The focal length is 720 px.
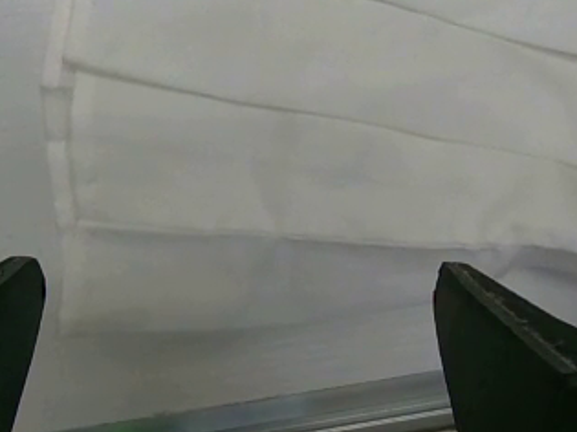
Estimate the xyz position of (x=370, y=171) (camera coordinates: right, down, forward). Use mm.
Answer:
(35, -19, 305)

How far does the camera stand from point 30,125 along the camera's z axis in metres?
0.290

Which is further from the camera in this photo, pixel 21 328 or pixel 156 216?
pixel 156 216

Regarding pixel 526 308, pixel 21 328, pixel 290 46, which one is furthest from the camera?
pixel 290 46

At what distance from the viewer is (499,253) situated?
32.2 centimetres

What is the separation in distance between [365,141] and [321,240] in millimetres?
46

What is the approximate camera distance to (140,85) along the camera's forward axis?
28.8 centimetres

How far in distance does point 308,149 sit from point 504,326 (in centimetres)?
19.9

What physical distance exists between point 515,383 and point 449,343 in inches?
1.44

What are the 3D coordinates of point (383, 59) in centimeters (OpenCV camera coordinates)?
(3.9, -6.4, 29.4)

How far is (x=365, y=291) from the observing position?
1.051 feet

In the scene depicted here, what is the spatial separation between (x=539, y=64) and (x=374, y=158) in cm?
7.8

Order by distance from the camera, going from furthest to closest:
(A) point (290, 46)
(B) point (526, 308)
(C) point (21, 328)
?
1. (A) point (290, 46)
2. (C) point (21, 328)
3. (B) point (526, 308)

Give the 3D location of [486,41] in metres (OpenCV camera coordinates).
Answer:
(0.081, -0.072, 0.294)

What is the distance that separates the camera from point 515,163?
1.015ft

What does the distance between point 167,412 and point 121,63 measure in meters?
0.157

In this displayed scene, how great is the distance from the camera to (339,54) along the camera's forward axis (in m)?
0.292

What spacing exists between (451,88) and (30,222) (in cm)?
18.5

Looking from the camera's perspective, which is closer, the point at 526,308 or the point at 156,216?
the point at 526,308

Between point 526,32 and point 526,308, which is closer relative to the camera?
point 526,308

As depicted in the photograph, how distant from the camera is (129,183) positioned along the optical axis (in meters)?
0.297

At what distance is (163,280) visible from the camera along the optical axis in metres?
0.309

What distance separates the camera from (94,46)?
284 mm
